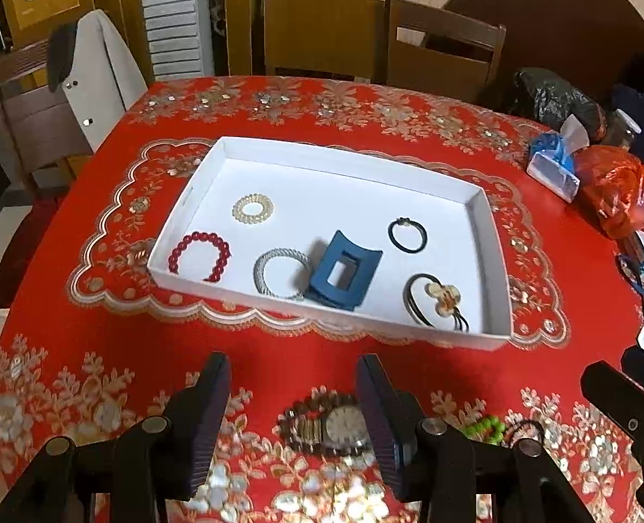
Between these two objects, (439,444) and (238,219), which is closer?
(439,444)

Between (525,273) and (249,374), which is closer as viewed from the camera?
(249,374)

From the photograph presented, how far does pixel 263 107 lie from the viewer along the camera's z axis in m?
0.510

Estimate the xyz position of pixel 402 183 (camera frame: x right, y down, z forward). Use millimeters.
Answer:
(102, -99, 409)

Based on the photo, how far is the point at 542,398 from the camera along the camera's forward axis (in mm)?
270

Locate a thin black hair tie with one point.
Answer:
(407, 235)

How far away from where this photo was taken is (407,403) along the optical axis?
8.8 centimetres

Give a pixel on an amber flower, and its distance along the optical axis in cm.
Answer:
[439, 296], 31.7 cm

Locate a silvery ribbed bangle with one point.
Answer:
(278, 271)

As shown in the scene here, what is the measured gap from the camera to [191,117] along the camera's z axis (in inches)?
18.86

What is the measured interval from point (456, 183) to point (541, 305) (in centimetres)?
18.3

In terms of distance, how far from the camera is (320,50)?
89.2cm

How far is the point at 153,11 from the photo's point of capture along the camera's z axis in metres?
0.760

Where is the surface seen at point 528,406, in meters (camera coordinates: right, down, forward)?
(0.208, 0.137, 0.264)

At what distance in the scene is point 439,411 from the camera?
25.7 cm

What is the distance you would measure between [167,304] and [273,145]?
229 mm

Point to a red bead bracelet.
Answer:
(199, 255)

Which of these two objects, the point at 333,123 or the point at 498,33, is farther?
the point at 498,33

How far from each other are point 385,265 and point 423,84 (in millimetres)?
818

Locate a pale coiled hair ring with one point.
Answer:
[253,209]

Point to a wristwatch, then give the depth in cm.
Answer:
[333, 425], 23.3 cm

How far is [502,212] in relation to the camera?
42.3 cm

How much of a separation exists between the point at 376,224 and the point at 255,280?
15.0 centimetres
